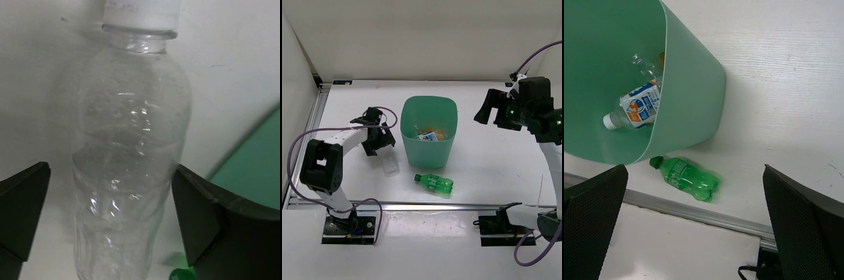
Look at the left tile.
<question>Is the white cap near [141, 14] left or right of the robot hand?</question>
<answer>The answer is right.</answer>
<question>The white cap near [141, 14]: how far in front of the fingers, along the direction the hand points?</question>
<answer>About 0.046 m.</answer>
